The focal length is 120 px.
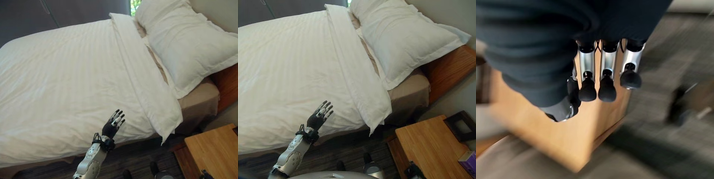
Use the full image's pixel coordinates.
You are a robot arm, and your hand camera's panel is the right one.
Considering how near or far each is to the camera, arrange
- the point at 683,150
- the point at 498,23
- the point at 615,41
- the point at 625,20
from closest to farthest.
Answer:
the point at 498,23
the point at 625,20
the point at 615,41
the point at 683,150

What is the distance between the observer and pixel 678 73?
570 millimetres

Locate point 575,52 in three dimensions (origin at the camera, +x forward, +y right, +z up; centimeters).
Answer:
(6.9, -0.8, 2.5)

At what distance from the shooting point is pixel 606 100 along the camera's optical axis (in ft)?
0.409

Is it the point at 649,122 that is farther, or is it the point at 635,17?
the point at 649,122

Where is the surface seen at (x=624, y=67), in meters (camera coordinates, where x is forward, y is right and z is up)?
(0.118, 0.035, 0.028)

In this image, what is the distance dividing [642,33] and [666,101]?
64.3 centimetres

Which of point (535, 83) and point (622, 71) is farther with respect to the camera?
point (622, 71)

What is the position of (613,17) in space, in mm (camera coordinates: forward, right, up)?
(62, 13, 41)

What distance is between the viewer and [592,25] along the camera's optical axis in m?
0.061

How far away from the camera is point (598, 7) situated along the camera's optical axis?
0.055 meters

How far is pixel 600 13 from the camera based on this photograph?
59 millimetres

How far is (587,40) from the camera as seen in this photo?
2.89 inches

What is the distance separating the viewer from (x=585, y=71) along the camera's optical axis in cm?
12.4

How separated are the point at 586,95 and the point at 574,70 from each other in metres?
0.028

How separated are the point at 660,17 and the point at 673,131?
692mm

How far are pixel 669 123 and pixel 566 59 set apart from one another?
0.702 metres

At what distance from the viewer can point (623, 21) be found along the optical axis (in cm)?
6.5

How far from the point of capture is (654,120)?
63.3 centimetres

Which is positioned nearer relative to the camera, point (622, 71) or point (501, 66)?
point (501, 66)

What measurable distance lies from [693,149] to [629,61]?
0.708 metres

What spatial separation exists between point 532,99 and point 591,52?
0.224 ft

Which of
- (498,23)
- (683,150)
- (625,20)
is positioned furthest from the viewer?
(683,150)
